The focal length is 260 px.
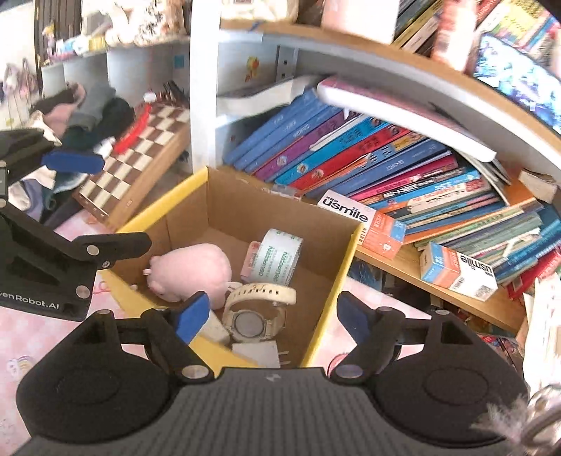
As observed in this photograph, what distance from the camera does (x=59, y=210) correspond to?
0.391 metres

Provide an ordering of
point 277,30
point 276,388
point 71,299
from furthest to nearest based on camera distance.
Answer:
1. point 277,30
2. point 71,299
3. point 276,388

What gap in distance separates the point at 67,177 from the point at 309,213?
1.543ft

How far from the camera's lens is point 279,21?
250 millimetres

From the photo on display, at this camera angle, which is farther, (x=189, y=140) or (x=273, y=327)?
(x=189, y=140)

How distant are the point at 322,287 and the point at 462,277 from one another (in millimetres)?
224

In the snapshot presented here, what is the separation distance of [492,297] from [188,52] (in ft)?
3.157

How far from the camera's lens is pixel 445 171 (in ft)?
1.002

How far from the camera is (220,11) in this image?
0.259m

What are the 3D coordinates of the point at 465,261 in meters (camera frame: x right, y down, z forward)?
(0.311, 0.045, 0.337)

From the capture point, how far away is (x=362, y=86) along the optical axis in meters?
0.329

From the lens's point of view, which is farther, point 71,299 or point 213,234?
point 213,234

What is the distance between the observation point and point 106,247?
119 mm

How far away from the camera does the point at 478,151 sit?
205 mm

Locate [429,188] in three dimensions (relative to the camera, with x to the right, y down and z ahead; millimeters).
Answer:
(232, -67, 335)

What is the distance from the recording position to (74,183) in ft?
1.346

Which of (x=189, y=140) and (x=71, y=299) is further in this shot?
(x=189, y=140)

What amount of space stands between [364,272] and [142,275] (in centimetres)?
34.3

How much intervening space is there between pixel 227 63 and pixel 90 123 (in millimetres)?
320

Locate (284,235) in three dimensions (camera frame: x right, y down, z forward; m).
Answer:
(0.014, 0.002, 0.328)

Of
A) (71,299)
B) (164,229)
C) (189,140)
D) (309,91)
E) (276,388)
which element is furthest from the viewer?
(189,140)

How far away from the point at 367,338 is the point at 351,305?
0.141 ft

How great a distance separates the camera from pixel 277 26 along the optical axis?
0.247 metres
